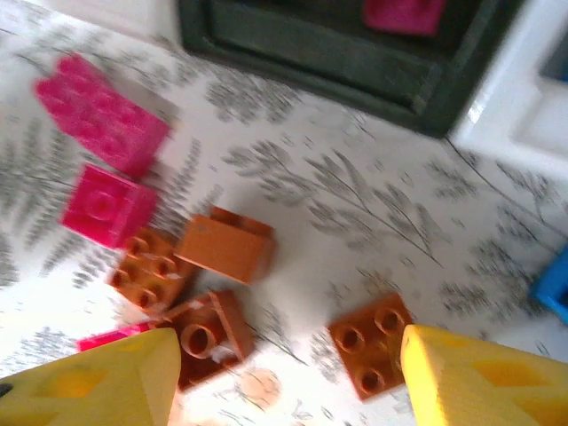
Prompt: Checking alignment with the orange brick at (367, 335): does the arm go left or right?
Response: To bring the tool in line with the orange brick at (367, 335), nudge it right.

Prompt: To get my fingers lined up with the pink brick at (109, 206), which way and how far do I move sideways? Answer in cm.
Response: With respect to the gripper tips, the lateral displacement of the pink brick at (109, 206) is 8.3 cm to the left.

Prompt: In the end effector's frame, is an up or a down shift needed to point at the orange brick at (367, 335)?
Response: To aim directly at the orange brick at (367, 335), the end effector must shift, in its own frame, down.

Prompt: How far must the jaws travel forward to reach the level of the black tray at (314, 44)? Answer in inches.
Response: Along where the gripper points, the separation between its tips and the black tray at (314, 44) is 2.9 in.

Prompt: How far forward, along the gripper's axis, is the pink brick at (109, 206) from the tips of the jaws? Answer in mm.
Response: Looking down the gripper's axis, the fingertips are behind the pink brick at (109, 206) by 77 mm.

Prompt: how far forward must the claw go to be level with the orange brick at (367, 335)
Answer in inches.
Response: The forward distance from the fingertips along the gripper's axis to the orange brick at (367, 335) is 1.1 in.

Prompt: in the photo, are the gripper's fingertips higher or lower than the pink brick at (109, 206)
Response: In the photo, the gripper's fingertips appear lower than the pink brick at (109, 206).

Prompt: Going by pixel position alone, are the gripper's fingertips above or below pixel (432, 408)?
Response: The gripper's fingertips appear above pixel (432, 408) in the photo.

